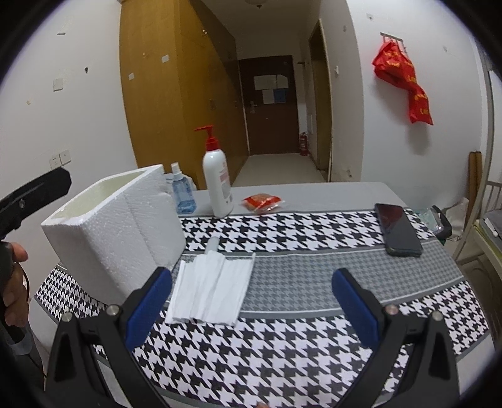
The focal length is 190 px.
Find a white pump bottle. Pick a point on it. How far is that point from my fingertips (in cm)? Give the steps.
Where the fingertips would meet: at (253, 266), depth: about 12.9 cm
White pump bottle: at (217, 182), depth: about 38.5 cm
Forward = object depth - fingertip depth = 38.5 - 12.9 = 25.6 cm
Right of the fingertips: about -7.0 cm
Down from the fingertips: about -10.0 cm
Straight-line distance = sqrt(forward^2 + right^2 + down^2) = sqrt(25.6^2 + (-7.0)^2 + (-10.0)^2) = 28.4 cm
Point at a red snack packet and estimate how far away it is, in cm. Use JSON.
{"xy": [262, 202], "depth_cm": 41.2}
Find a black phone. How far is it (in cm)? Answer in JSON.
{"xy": [398, 229], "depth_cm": 28.8}
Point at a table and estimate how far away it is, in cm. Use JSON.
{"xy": [314, 191], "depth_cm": 48.5}
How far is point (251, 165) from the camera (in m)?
3.317
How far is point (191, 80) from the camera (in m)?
1.282
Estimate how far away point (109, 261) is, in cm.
16.2
